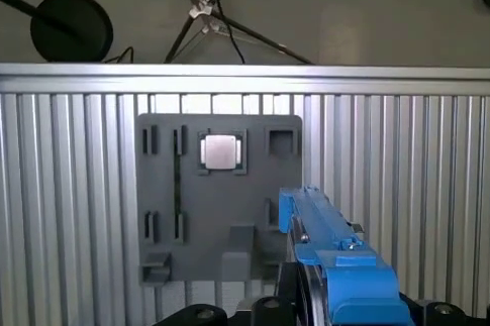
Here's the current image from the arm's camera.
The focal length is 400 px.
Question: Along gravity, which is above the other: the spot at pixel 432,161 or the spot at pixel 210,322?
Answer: Of the spot at pixel 432,161 and the spot at pixel 210,322, the spot at pixel 210,322 is higher.

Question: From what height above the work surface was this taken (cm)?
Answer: The camera is 52.5cm above the work surface.

